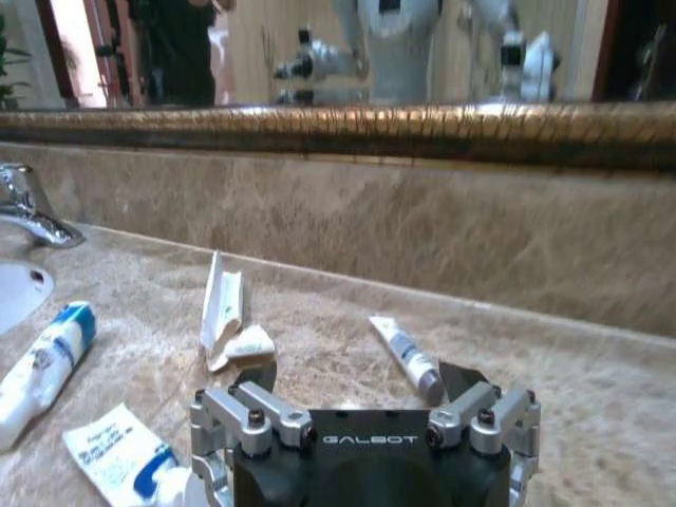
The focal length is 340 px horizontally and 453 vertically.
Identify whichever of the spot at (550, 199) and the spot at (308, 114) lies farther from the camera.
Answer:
the spot at (308, 114)
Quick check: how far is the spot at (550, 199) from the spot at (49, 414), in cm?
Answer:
about 52.7 cm
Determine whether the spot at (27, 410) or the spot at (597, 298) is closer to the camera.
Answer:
the spot at (27, 410)
